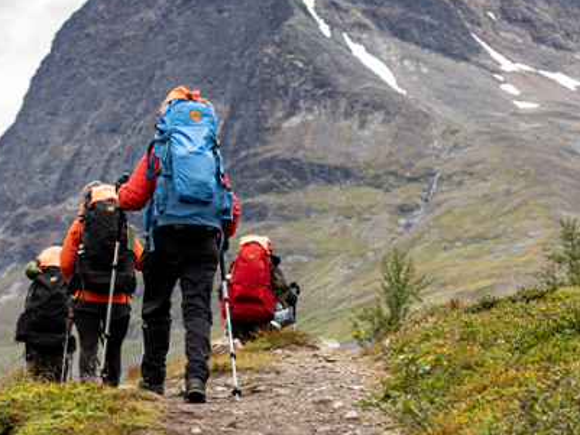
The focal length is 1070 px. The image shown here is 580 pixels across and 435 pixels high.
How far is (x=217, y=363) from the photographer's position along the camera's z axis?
17.8m

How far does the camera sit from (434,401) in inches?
402

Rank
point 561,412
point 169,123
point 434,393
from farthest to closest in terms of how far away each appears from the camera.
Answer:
point 169,123 > point 434,393 > point 561,412

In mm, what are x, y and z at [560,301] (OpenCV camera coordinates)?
(3424, 1061, 13661)

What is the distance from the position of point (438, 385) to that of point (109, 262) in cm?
528

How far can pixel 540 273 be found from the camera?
36062 mm

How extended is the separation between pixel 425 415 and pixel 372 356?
31.6 ft

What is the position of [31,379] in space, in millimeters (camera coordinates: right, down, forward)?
(-3380, 2111, 14080)

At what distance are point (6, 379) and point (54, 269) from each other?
173 centimetres

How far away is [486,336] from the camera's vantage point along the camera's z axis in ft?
42.4

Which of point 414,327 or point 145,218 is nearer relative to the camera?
point 145,218

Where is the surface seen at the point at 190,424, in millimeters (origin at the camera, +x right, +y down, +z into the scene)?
(-1124, 2324, 12169)

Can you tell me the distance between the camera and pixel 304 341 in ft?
64.0

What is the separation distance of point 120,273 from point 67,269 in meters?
1.12

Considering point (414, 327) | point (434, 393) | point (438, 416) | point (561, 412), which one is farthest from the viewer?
point (414, 327)

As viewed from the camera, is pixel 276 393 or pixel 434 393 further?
pixel 276 393

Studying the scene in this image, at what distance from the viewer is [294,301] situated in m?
20.4

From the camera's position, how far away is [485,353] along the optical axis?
11726mm

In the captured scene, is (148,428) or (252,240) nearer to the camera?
(148,428)

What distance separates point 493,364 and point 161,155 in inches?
185

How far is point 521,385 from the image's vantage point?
9.09 m

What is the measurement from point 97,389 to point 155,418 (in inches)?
38.0

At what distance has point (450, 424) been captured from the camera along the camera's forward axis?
27.6 feet
